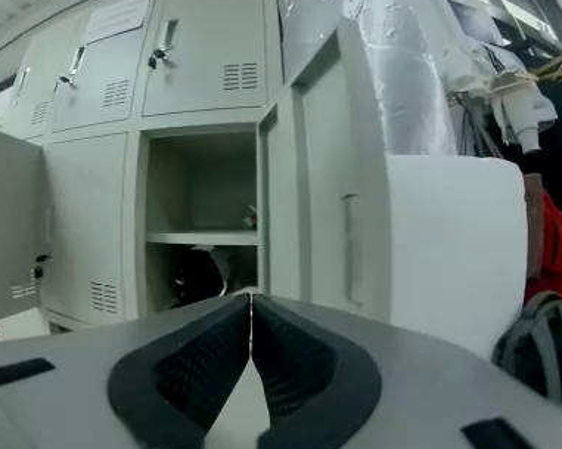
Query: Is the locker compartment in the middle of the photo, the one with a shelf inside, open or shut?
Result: It is open.
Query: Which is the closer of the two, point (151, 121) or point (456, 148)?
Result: point (151, 121)
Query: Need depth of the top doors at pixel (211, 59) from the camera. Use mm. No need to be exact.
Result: 373
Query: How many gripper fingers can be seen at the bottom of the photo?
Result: There are two gripper fingers.
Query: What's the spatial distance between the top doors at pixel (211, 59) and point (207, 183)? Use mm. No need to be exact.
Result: 408
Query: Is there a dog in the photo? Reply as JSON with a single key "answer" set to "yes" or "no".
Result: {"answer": "no"}
